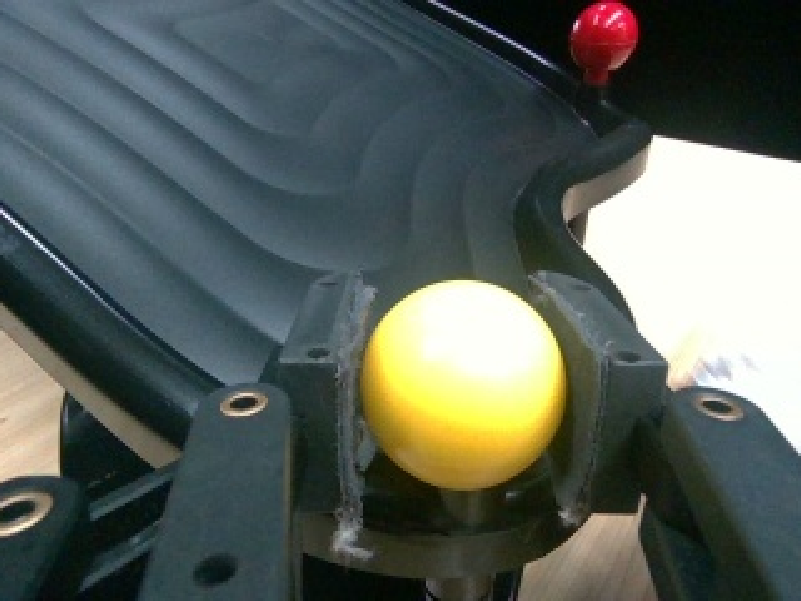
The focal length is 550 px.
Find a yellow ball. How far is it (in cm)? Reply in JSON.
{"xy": [461, 376], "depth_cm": 7.9}
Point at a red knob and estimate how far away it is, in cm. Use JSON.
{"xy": [602, 41], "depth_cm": 32.5}
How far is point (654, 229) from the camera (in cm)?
39.2
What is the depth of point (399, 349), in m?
0.08
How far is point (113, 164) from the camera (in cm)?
16.3
